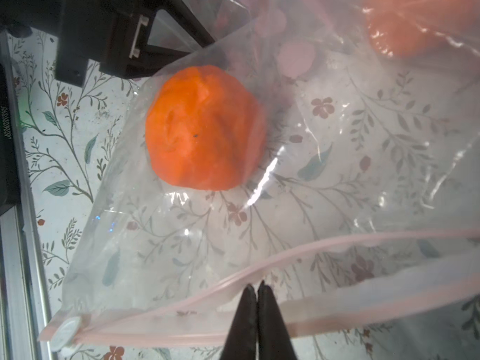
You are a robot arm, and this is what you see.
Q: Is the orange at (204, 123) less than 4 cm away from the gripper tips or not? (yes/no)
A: no
